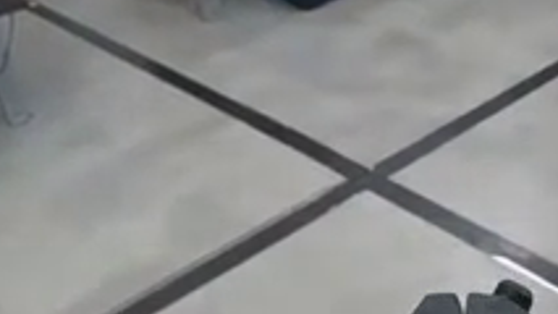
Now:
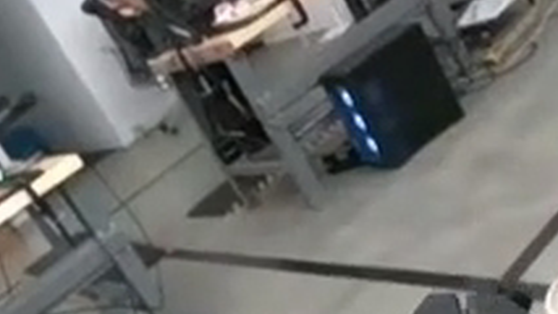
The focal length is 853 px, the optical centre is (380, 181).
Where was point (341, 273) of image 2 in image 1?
[208, 99]
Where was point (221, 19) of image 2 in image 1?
out of view
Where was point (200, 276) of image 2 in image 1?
[56, 45]
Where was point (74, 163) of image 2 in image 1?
out of view
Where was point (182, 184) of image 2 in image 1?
out of view
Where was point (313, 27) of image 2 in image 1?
out of view
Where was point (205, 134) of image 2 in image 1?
out of view
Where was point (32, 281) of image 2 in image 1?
out of view
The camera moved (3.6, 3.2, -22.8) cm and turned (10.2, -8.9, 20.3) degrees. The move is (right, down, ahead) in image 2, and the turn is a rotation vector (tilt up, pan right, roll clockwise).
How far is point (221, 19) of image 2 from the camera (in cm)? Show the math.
In image 1: out of view, so can't triangulate
Estimated depth ≈ 368.5 cm
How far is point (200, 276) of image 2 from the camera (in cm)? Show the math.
In image 1: (56, 45)
Lens distortion: small
With the camera's turn undone = (56, 45) rotated by (-10.2, 8.9, -20.3) degrees = (199, 290)
Disparity in y = 290 − 276 = 14 px
Pixels from centre = 290 − 181 = 109 px
Depth = (focal length × move down − pixels from centre × move ahead) ÷ disparity = (853 × 3.2 − 109 × (-22.8)) ÷ 14 = (2729.6 − (-2485.2)) ÷ 14 = 5214.8 ÷ 14 = 372.5 cm
